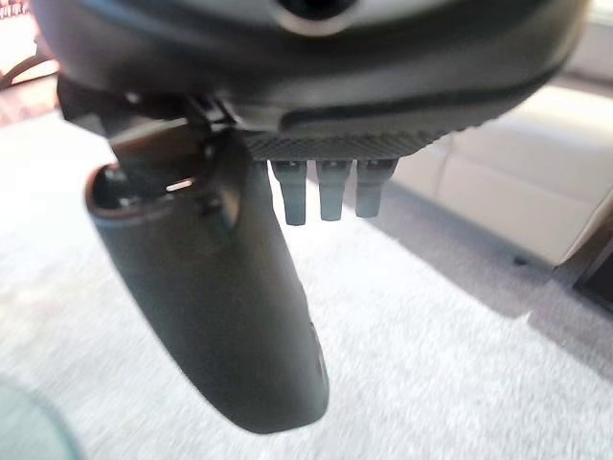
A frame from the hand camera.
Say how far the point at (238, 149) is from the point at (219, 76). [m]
0.018 m
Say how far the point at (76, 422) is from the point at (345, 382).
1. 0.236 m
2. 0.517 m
2. 0.517 m
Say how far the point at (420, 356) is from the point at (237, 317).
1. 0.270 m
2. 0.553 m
2. 0.553 m
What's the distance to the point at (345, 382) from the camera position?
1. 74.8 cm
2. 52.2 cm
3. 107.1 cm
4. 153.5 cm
2. 52.2 cm
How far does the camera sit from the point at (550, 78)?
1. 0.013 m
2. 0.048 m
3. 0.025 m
2. 0.048 m
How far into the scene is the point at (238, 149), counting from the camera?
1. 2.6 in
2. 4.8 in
1. 2.6 in
